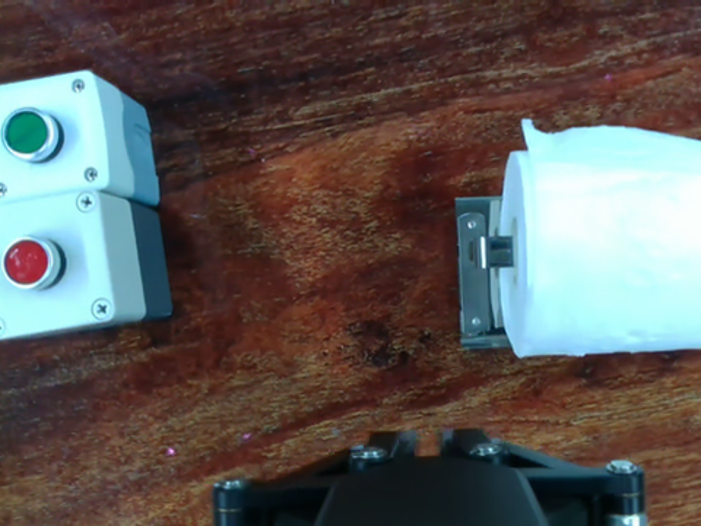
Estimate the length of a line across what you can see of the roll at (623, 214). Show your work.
Actual span ≈ 12.7 cm
Opposite edges: (623, 127), (623, 351)
Span in the image = 351 - 127 = 224 px
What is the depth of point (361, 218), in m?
0.45
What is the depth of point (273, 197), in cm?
45.2
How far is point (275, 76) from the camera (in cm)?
45.6
